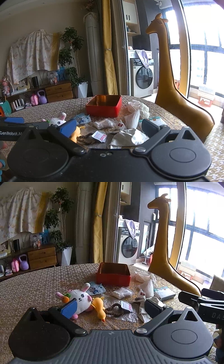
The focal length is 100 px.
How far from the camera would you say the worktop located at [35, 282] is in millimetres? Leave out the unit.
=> 507
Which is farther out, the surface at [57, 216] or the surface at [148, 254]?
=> surface at [148, 254]
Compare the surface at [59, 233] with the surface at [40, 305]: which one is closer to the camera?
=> surface at [40, 305]
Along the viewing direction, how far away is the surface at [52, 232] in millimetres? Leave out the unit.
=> 1524
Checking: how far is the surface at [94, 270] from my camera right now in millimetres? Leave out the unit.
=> 716
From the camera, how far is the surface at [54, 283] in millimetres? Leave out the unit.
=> 526
